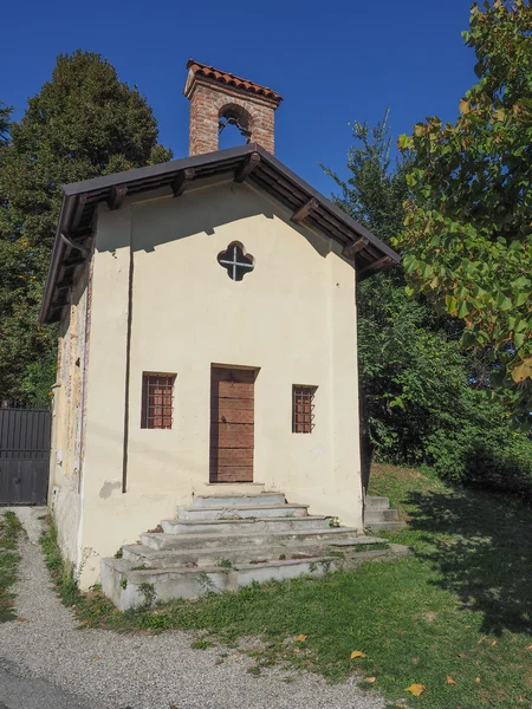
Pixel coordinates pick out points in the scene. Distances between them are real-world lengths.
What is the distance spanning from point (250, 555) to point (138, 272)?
434cm

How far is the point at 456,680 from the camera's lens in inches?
188

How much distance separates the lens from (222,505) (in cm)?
850

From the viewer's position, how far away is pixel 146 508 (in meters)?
8.19

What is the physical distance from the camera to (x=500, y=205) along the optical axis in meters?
5.08

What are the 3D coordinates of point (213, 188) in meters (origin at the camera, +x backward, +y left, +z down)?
(-9.57, 0.85, -2.69)

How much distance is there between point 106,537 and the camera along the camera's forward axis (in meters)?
7.86

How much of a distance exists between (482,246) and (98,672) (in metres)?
4.79

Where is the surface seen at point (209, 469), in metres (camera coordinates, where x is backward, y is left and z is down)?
(-9.02, 0.86, 1.76)

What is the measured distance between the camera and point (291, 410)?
9594 mm

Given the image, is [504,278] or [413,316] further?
[413,316]

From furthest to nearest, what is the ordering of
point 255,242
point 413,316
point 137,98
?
point 137,98 > point 413,316 > point 255,242

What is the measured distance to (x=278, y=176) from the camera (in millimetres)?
9734

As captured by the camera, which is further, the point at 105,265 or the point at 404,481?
the point at 404,481

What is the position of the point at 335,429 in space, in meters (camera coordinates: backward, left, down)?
(-9.77, -1.14, 1.24)

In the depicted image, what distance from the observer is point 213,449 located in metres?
9.15

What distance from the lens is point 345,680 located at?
4875 mm

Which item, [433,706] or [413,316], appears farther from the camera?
[413,316]

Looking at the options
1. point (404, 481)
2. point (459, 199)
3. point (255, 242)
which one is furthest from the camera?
point (404, 481)

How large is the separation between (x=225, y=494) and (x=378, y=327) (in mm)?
7877

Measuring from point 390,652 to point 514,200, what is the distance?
4109mm

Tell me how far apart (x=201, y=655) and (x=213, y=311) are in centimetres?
512

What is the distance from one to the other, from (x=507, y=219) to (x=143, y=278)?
214 inches
